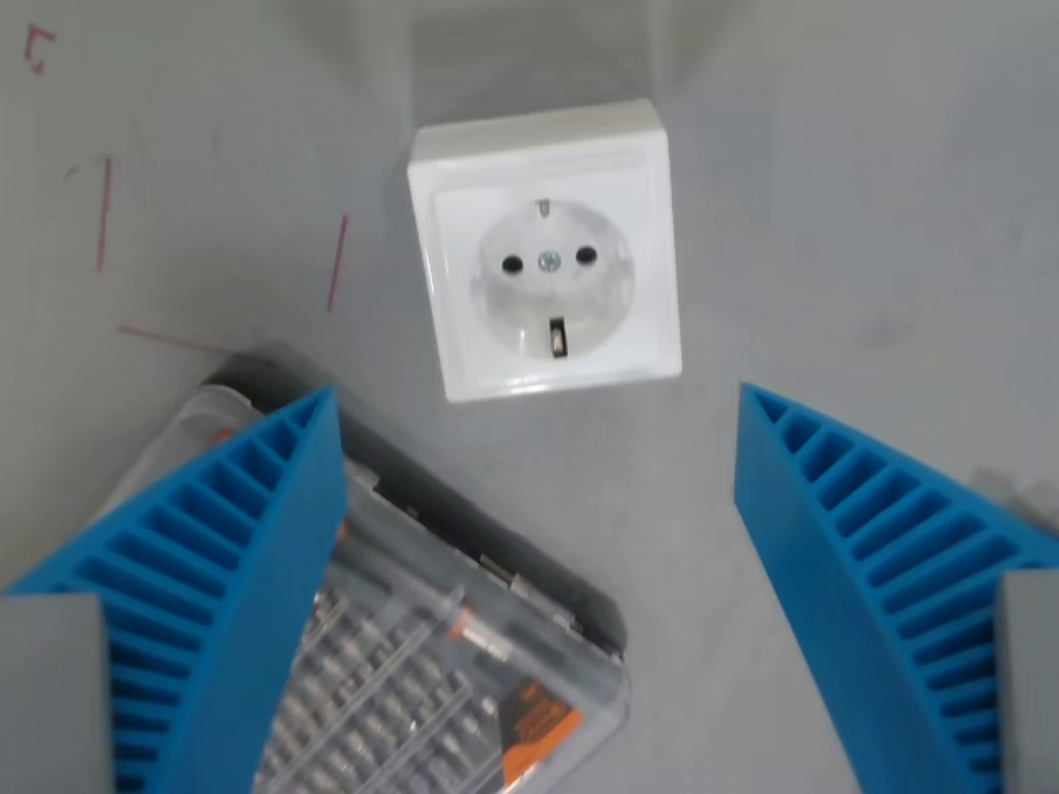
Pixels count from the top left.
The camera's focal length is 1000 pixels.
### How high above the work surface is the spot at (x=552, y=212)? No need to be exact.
4 centimetres

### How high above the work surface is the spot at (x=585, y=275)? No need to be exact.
3 centimetres

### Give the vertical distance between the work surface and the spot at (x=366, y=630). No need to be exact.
2 centimetres

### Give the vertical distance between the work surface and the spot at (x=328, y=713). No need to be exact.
2 centimetres

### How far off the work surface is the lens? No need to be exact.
28 centimetres

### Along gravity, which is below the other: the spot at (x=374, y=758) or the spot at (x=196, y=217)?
the spot at (x=196, y=217)

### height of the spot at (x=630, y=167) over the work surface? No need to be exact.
5 centimetres

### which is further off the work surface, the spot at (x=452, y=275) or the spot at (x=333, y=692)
the spot at (x=452, y=275)

